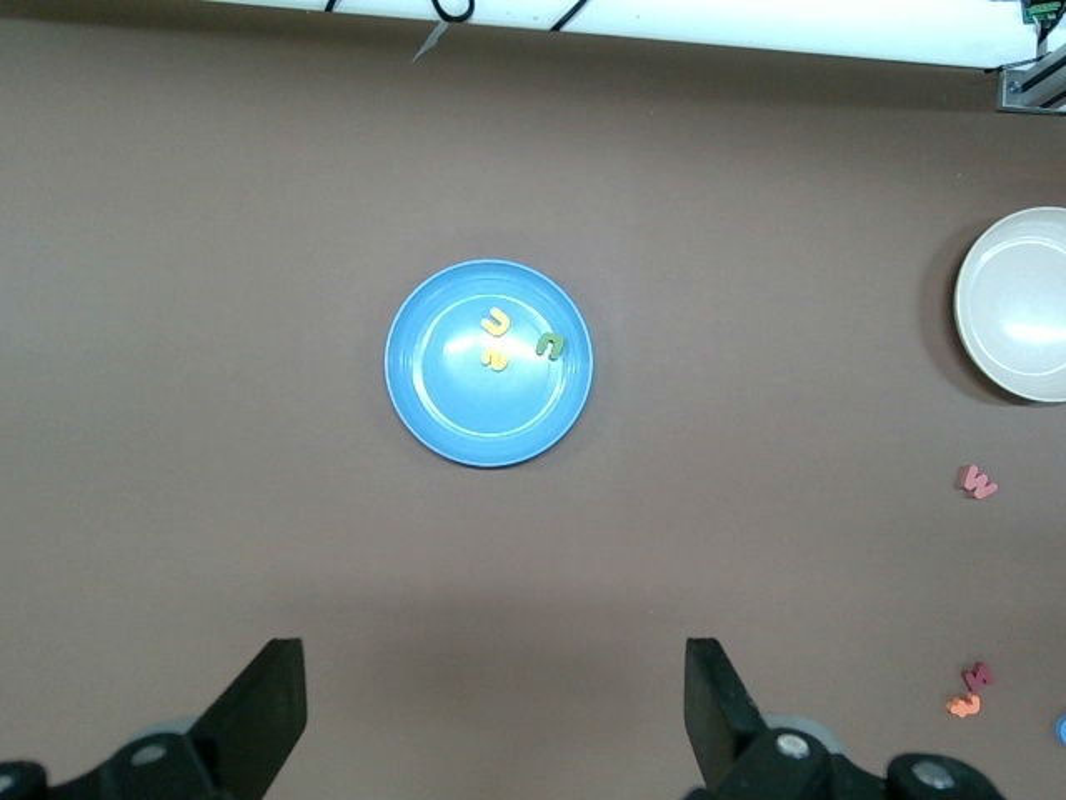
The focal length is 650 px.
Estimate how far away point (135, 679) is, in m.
0.614
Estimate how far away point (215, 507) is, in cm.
62.3
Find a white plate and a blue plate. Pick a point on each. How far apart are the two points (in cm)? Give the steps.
White plate: at (1011, 275), depth ~ 66.0 cm
Blue plate: at (487, 400), depth ~ 63.2 cm
Offset in the image plane ~ 55.4 cm
Depth offset = 66.0 - 63.2 = 2.8 cm
Straight-line distance = sqrt(offset in the image plane**2 + depth offset**2) = sqrt(55.4**2 + 2.8**2) = 55.5 cm
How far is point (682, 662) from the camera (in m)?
0.638
